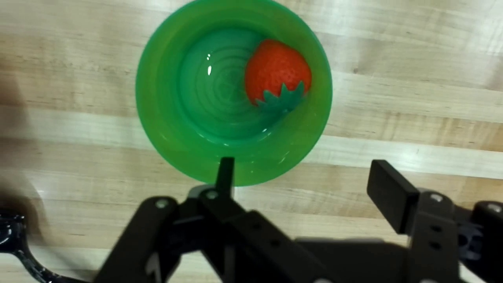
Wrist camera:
Hey, in this wrist-cam shot, is the strawberry at pixel (278, 71) down or up from the green bowl at pixel (203, 123)? -> up
Does the width of the strawberry at pixel (278, 71) exceed 19 mm? -> Yes.
